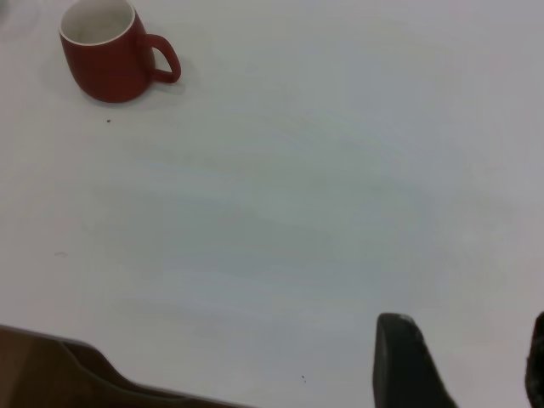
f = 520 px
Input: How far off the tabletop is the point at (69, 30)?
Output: Roughly 75 mm
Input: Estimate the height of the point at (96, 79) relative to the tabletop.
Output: Roughly 41 mm
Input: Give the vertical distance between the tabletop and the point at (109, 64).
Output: Roughly 61 mm
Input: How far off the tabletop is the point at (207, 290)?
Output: Roughly 0 mm
